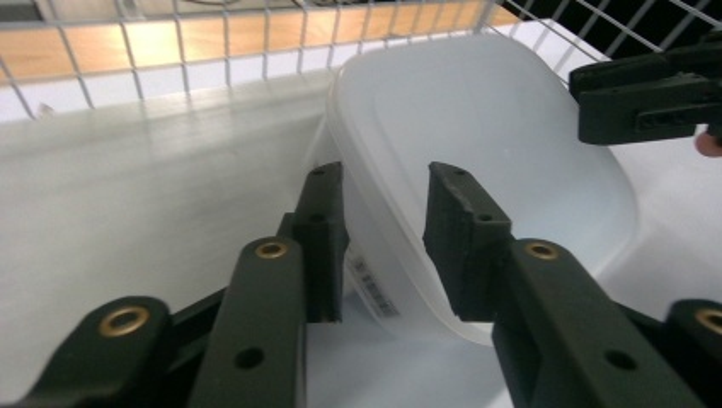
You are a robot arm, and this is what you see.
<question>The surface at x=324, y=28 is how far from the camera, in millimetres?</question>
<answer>I'd say 377mm.</answer>
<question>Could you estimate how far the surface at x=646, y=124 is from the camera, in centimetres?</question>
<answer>14.9cm, roughly.</answer>
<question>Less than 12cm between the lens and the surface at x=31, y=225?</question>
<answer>No</answer>
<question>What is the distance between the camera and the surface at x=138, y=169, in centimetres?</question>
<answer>Approximately 18.1cm.</answer>
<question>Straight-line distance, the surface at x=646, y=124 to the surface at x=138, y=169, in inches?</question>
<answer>9.0in</answer>
